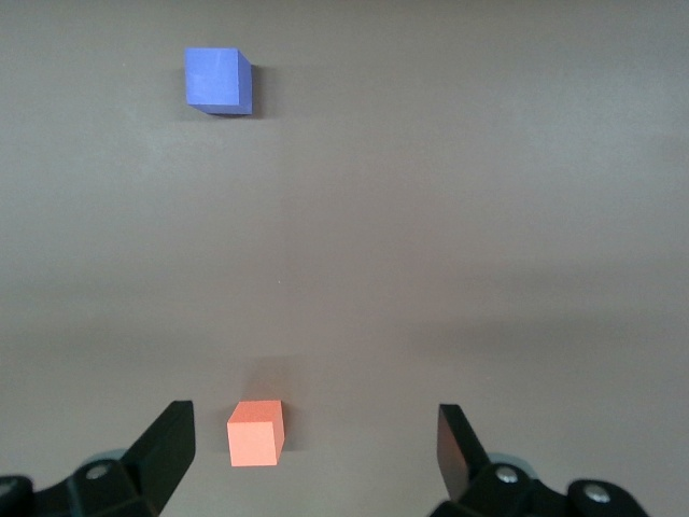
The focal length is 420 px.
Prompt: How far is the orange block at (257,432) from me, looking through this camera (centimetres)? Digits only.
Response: 54.0

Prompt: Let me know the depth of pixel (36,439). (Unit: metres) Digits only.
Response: 0.613

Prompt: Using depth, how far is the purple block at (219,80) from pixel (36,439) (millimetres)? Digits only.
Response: 587

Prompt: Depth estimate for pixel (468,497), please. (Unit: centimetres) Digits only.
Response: 9.8

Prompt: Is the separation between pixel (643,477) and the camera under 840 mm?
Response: Yes.

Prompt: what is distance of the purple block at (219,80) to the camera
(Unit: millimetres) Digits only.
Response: 457

